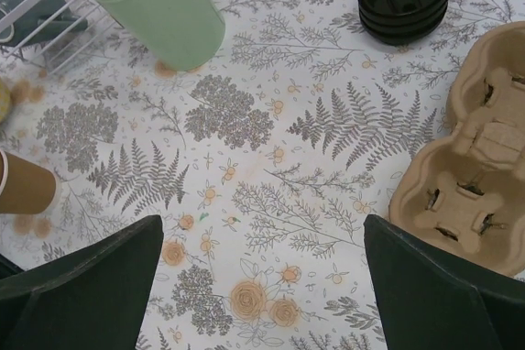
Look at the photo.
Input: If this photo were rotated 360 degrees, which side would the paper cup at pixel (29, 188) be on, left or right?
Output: left
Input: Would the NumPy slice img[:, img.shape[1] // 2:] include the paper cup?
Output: no
